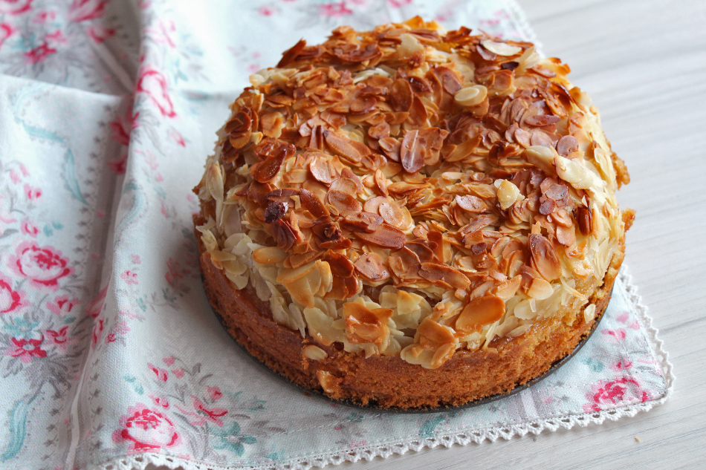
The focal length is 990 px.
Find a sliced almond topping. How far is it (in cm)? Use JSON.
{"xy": [444, 275], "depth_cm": 38.9}
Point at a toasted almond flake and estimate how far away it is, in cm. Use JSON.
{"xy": [480, 313], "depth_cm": 38.5}
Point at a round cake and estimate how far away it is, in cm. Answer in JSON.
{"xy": [412, 217], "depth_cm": 41.3}
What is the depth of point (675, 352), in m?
0.457
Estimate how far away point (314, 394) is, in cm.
42.7
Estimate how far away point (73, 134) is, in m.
0.530
